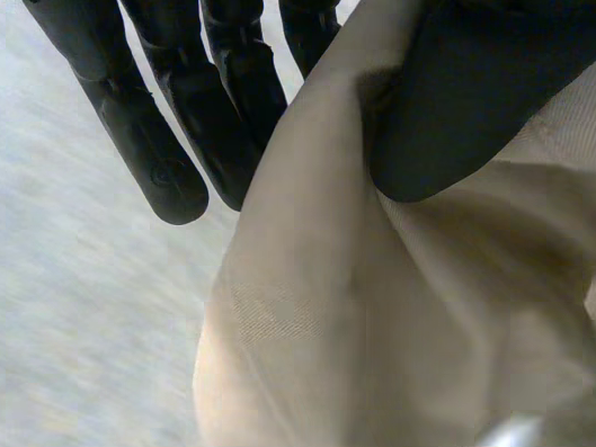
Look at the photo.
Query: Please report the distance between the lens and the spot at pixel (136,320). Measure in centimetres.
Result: 49.0 cm
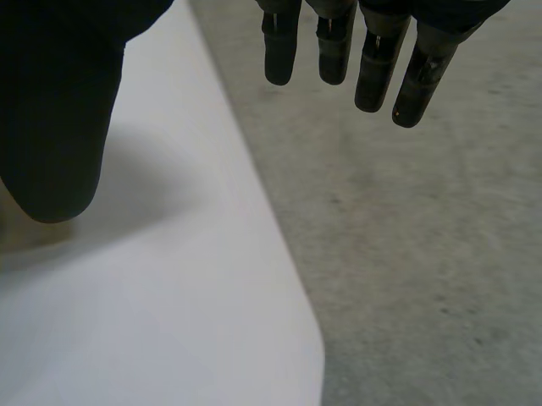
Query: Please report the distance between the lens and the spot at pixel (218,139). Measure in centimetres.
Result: 46.7 cm
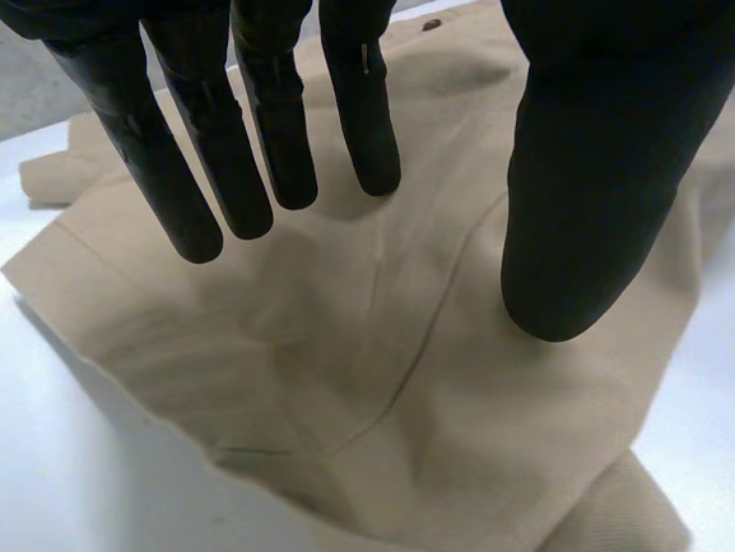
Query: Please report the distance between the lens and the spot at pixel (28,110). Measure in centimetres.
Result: 53.2 cm
